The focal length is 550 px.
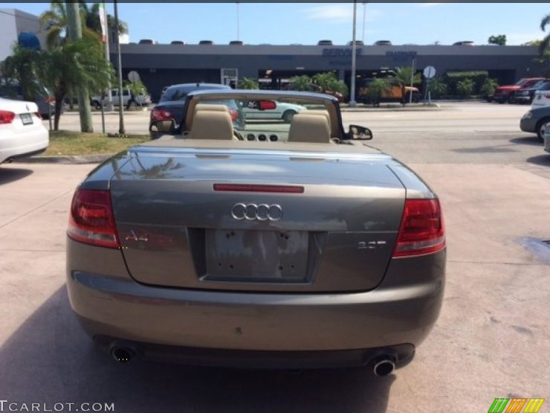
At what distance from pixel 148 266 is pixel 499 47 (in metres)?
60.0

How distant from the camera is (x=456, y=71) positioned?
55526 mm

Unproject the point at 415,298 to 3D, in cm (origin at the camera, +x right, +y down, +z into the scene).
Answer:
(69, 45, 269)

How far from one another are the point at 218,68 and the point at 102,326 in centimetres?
5165

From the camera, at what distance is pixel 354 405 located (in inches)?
120

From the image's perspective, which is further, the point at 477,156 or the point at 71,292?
the point at 477,156

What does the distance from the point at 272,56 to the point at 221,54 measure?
4.81 metres

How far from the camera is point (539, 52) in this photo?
5423 centimetres

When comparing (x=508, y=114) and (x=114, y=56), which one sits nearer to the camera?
(x=508, y=114)

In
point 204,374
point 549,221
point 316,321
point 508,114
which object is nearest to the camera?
point 316,321

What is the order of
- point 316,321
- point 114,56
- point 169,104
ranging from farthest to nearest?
point 114,56
point 169,104
point 316,321

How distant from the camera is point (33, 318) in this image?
3956 mm

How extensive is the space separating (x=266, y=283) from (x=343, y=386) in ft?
3.42

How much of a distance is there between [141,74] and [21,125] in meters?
48.6

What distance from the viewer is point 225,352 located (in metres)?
2.62

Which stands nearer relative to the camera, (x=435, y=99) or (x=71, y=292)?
(x=71, y=292)

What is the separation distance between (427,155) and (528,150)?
113 inches

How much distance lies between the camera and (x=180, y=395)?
309 centimetres

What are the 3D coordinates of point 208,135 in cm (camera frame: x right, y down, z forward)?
(-53, -56, 433)

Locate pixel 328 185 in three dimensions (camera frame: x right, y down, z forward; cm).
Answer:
(26, -10, 265)

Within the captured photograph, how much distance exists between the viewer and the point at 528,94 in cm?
4015

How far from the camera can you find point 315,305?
2570 mm

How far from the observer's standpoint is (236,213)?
2.56m
